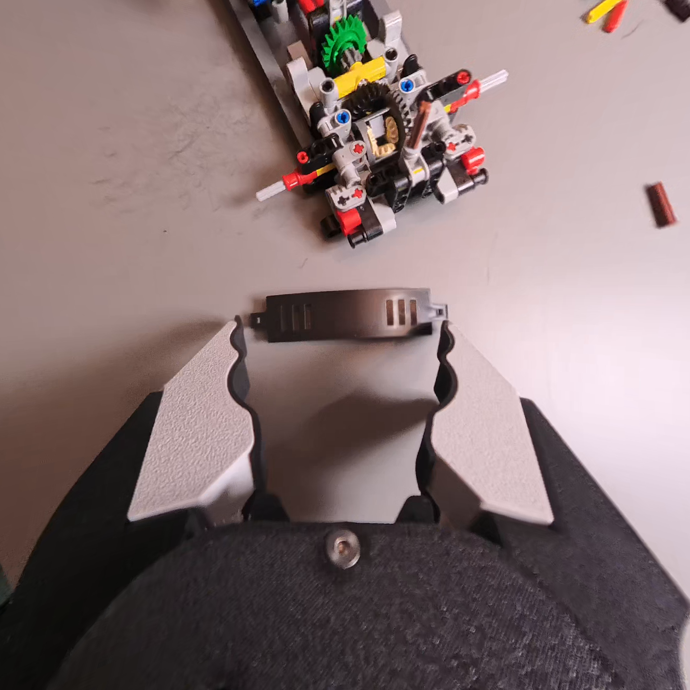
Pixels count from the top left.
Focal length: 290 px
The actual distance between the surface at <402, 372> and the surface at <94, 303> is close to 17 cm.
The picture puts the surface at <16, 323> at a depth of 16 cm.
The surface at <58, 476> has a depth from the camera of 16 cm.
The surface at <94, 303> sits 16 cm from the camera.
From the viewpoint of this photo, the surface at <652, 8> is 16 cm away.
